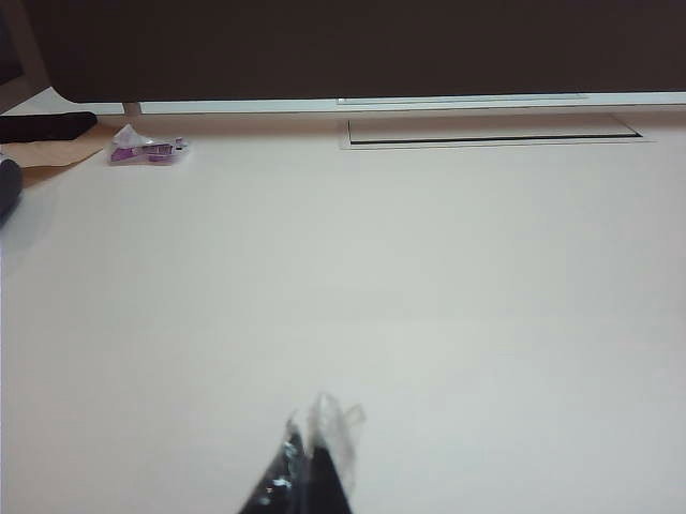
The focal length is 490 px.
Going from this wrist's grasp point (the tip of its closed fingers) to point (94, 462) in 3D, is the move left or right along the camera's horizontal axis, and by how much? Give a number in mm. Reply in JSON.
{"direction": "left", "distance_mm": 120}

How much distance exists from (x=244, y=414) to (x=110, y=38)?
599 millimetres

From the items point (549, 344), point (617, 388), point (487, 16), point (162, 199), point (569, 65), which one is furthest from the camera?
point (569, 65)

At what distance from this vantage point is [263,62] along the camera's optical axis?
0.68m

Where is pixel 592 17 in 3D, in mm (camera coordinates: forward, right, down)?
(649, 319, -320)

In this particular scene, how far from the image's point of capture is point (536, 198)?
0.48 meters

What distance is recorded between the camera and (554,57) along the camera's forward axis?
680mm

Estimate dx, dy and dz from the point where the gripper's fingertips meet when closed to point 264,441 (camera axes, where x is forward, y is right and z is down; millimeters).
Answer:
(159, -36, 58)

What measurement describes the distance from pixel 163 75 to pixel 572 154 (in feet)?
1.80

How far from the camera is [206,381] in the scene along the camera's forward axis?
11.37 inches

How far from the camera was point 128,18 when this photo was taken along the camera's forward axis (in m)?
0.64

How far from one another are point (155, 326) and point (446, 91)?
543mm

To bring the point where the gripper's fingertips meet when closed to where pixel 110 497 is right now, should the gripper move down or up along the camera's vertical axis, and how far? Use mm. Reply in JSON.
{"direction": "down", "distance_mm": 75}

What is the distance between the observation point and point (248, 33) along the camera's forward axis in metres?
0.65

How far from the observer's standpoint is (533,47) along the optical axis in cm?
67.1

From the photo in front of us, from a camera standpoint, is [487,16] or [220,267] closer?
[220,267]

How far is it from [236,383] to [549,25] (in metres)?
0.63

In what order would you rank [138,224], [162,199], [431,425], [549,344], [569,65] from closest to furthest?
[431,425], [549,344], [138,224], [162,199], [569,65]

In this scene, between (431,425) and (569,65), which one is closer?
(431,425)

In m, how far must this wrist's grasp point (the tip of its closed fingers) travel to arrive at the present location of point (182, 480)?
0.17

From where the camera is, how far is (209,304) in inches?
13.74

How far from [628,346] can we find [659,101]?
587 mm

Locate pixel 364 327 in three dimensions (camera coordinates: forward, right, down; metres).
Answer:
(0.328, 0.009, 0.047)

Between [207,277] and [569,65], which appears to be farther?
[569,65]

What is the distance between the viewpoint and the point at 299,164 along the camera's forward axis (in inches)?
22.18

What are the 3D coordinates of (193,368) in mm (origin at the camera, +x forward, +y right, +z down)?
(297, -97, 67)

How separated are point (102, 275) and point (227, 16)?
419 mm
